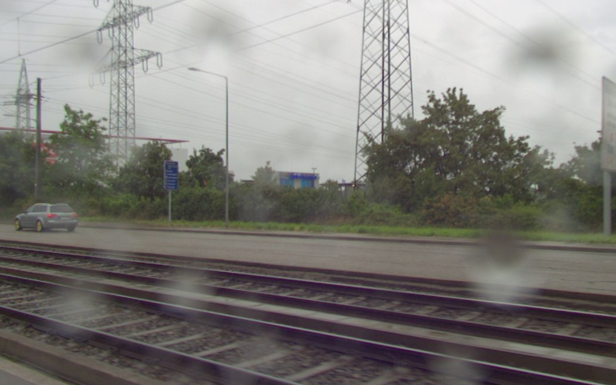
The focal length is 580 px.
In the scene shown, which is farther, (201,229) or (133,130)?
(133,130)

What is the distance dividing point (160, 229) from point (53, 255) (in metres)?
19.3

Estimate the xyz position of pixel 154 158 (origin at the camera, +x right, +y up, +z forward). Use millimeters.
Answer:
(-10799, 2371, 41582)

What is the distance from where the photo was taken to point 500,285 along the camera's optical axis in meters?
10.4

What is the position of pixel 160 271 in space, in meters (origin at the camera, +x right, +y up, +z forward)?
(-3.36, -1.75, 13.46)

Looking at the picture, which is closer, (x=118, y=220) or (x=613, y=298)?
(x=613, y=298)

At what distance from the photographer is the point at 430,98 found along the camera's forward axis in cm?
3753

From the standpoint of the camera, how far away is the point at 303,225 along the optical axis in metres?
34.9

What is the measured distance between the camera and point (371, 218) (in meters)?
32.8

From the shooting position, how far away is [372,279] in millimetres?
10604

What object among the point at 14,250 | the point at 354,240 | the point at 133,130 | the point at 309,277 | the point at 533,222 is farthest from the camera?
the point at 133,130

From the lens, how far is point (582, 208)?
34031mm

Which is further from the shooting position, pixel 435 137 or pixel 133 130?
pixel 133 130

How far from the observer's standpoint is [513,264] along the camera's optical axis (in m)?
14.4

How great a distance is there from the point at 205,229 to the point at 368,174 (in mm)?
11177

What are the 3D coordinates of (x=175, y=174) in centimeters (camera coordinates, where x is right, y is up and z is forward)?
(-862, 115, 3830)

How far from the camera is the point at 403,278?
11.5 metres

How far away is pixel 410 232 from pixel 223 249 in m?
12.0

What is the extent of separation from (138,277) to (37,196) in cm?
4068

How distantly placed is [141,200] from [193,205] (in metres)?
7.03

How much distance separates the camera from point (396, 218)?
32.4 metres

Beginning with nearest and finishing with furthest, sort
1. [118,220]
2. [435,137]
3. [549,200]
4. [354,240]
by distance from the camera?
[354,240] → [435,137] → [549,200] → [118,220]

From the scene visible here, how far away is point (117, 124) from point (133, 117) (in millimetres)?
2323
